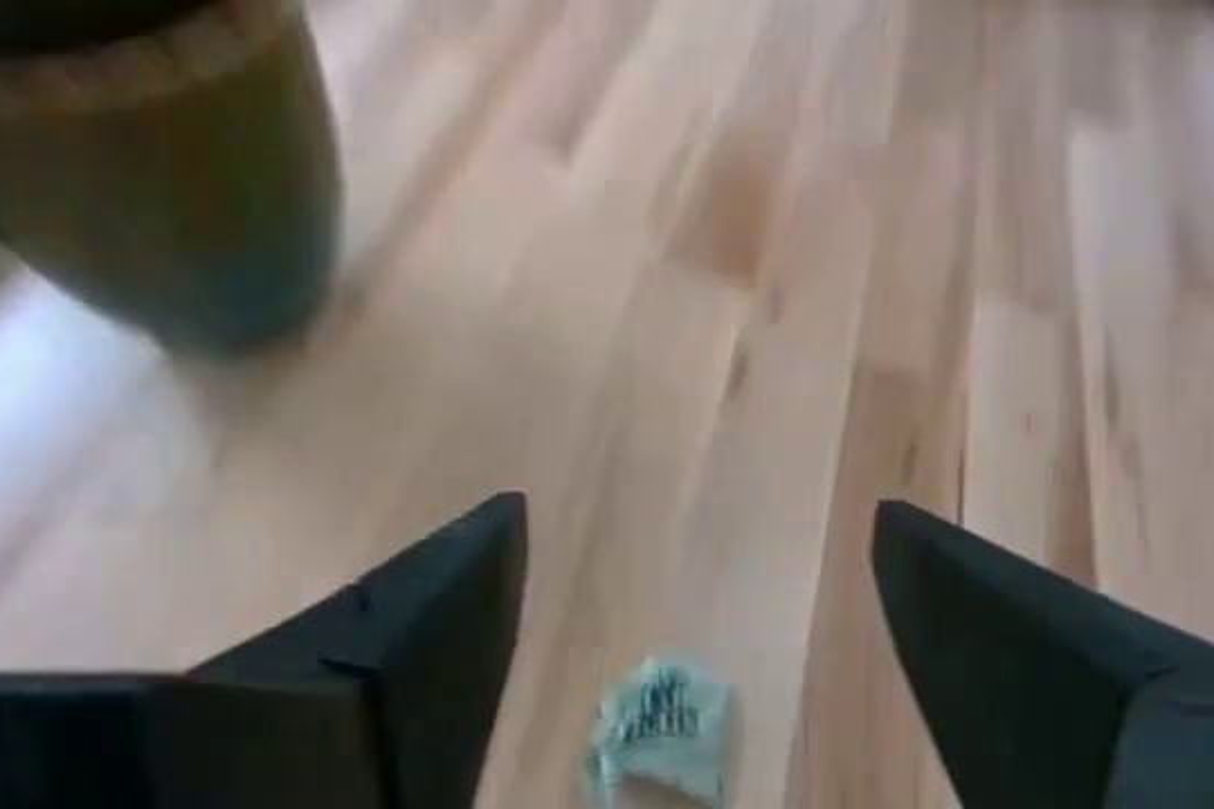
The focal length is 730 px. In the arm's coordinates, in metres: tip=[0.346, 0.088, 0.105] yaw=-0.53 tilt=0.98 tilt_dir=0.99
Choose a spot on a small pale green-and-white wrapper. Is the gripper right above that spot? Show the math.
Small pale green-and-white wrapper: at (657, 733)
Spot straight below the gripper: (654, 714)
Gap right in the picture ~ 0.002 m
Gap up in the picture ~ -0.005 m
Picture right, in the arm's axes = (cos(yaw), sin(yaw)) = (cos(-0.53), sin(-0.53)) = (0.863, -0.506)
Picture up, in the arm's axes = (-sin(yaw), cos(yaw)) = (0.506, 0.863)
Move = gap right * picture right + gap up * picture up = 0.002 * (0.863, -0.506) + (-0.005) * (0.506, 0.863) = (-0.001, -0.005) m
Target = tip + move = (0.346, 0.088) + (-0.001, -0.005) = (0.345, 0.083) m
Length of the move = sqrt((-0.001)**2 + (-0.005)**2) = 0.005 m
Lined up (within 0.02 m)? 0.005 < 0.02, so yes
